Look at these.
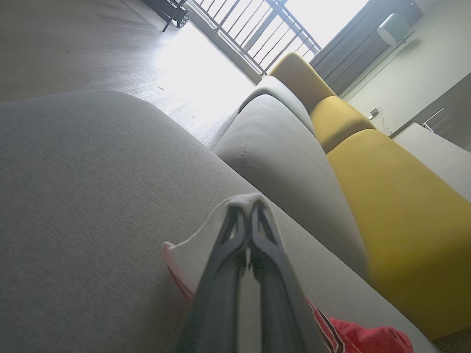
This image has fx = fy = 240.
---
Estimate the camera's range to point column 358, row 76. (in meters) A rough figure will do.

Maybe 3.3 metres.

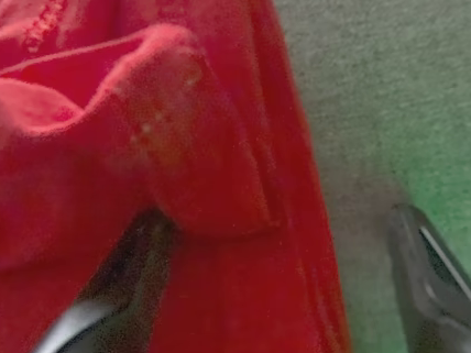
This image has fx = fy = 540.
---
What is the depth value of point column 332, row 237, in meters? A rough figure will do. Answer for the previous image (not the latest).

I'd say 0.7 metres.

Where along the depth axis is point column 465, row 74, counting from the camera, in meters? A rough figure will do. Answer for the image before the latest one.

Its depth is about 1.5 metres.

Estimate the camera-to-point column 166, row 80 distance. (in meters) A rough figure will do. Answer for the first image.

Roughly 1.5 metres from the viewpoint.

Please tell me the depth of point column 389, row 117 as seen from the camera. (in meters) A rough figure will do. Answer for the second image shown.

It's about 0.1 metres away.

